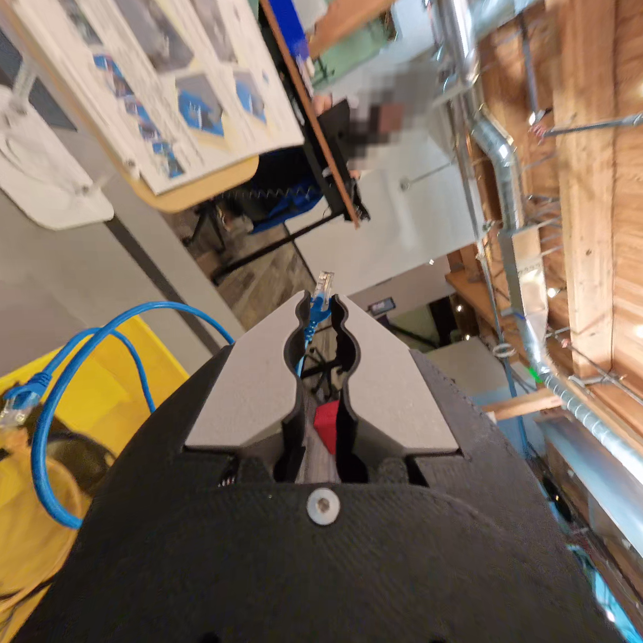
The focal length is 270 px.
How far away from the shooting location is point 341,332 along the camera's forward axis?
0.10m

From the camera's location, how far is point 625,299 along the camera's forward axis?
2.94 m

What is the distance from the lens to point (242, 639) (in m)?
0.04

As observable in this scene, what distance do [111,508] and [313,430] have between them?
111.33 inches

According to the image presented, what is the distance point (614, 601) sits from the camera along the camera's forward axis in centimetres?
453.4

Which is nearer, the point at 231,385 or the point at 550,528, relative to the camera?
the point at 550,528

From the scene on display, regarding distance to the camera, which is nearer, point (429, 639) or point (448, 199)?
point (429, 639)

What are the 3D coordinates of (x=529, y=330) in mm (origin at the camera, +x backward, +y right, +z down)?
(-3561, 2752, 113)

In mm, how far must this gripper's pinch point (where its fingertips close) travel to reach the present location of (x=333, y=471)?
2994

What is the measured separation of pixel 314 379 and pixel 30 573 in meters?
2.97

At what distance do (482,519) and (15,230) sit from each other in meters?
0.60

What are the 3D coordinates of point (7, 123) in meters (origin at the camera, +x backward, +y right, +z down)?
(-0.428, -0.497, -0.314)

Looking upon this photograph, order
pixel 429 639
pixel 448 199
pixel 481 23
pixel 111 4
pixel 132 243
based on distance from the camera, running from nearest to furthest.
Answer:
pixel 429 639
pixel 111 4
pixel 132 243
pixel 481 23
pixel 448 199

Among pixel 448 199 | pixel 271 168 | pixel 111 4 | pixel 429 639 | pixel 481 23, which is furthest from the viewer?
pixel 448 199

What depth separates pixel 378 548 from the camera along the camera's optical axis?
4.5cm

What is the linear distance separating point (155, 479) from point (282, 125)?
721 mm

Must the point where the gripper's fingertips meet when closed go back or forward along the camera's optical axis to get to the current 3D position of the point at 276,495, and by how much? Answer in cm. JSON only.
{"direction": "back", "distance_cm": 10.2}

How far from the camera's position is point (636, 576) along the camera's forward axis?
14.576ft

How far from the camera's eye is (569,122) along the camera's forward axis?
2325 millimetres

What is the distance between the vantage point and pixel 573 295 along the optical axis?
310.7 cm

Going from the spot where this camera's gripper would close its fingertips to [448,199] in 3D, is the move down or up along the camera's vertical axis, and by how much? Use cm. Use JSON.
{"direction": "up", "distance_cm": 196.0}

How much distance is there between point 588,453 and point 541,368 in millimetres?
1093

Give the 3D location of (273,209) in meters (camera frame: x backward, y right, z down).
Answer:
(-2.105, -0.375, -0.874)

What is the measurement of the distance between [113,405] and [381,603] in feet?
1.65

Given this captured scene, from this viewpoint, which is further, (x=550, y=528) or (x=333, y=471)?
(x=333, y=471)

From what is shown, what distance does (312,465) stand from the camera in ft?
7.76

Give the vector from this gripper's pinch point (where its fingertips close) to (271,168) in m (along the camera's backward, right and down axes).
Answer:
(-1.889, -0.382, -1.142)
